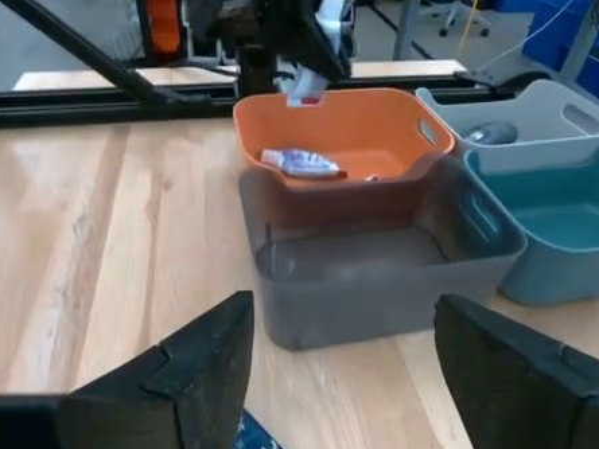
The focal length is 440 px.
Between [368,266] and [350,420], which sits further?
[368,266]

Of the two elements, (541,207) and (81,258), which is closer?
(81,258)

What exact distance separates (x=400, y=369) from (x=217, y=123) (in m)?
0.41

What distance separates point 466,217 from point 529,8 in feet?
13.29

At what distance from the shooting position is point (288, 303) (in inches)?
11.00

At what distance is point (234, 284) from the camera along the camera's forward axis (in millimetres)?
371

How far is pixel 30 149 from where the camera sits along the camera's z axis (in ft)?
1.71

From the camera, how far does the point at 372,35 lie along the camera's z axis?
323.7 cm

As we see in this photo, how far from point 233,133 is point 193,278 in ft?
0.83

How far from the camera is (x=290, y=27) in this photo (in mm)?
348

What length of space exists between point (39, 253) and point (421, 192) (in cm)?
35.7

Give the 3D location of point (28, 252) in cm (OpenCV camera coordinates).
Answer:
(-24.5, 2.5, 39.1)

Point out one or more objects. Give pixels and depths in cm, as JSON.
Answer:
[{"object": "orange bin", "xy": [338, 135], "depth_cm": 51.4}]

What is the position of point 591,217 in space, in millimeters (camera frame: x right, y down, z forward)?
(309, -8, 456)

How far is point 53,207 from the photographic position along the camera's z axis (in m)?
0.44

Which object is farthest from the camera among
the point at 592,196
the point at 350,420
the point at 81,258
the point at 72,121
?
the point at 72,121

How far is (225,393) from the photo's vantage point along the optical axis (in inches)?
3.14

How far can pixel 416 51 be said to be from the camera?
3109 millimetres
